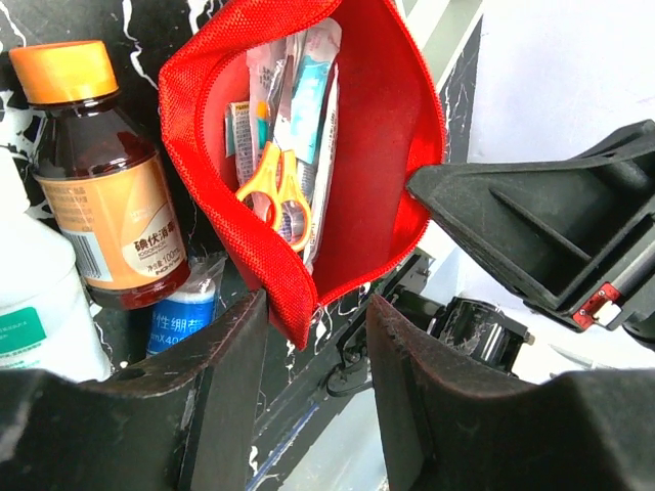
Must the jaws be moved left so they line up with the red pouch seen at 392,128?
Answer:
No.
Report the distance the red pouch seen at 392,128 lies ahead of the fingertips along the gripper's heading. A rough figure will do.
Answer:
Approximately 0.08m.
